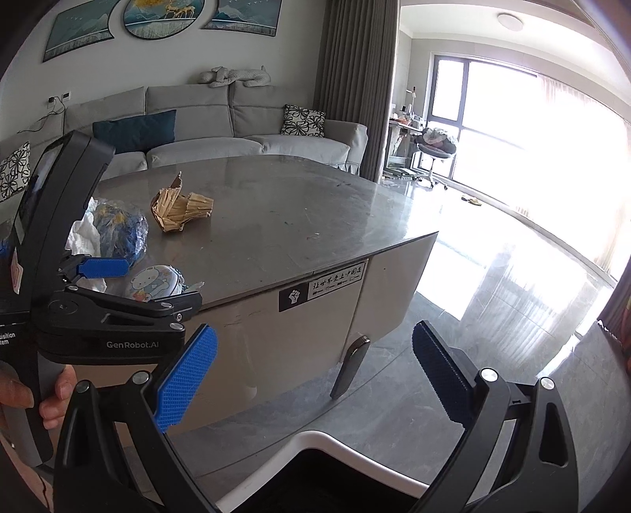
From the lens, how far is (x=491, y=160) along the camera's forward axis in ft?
8.194

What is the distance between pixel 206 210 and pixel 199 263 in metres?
0.135

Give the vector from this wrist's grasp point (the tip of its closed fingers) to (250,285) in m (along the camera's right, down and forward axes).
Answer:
(-0.057, -0.015, 0.070)

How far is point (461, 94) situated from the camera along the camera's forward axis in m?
2.434

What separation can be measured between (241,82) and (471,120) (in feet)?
10.018

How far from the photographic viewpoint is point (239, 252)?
0.239 m

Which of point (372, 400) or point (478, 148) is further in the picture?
point (478, 148)

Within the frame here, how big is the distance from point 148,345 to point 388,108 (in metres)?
2.199

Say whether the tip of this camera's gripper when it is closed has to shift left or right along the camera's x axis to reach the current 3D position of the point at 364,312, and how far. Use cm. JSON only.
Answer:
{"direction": "right", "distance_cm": 7.2}

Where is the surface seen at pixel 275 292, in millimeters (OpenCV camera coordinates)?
(-36, 30, 217)

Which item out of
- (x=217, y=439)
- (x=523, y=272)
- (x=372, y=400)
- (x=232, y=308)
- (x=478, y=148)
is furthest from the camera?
(x=478, y=148)

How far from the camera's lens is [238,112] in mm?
1644

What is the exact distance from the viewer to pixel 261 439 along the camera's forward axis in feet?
1.286

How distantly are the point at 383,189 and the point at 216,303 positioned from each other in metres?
0.477

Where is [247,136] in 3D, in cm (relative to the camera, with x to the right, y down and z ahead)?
(-50.1, -90.3, 157.3)

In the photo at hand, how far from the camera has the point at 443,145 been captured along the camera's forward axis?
252.1 cm

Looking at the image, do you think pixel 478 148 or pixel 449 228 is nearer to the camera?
pixel 449 228

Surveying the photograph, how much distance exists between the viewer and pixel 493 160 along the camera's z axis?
96.89 inches

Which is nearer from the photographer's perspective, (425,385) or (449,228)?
(425,385)

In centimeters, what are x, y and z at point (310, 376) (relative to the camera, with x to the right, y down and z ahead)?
(-0.8, 19.1, 36.2)

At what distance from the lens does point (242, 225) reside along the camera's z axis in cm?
29.2

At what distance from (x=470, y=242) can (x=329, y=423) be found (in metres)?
1.508

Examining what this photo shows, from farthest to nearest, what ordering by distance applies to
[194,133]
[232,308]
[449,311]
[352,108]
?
[352,108]
[194,133]
[449,311]
[232,308]

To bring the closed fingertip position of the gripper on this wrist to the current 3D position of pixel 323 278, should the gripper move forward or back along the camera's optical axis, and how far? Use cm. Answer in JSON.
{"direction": "forward", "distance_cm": 12.0}

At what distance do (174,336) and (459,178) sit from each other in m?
3.870

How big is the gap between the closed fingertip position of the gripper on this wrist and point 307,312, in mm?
136

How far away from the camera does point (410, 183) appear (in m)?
2.722
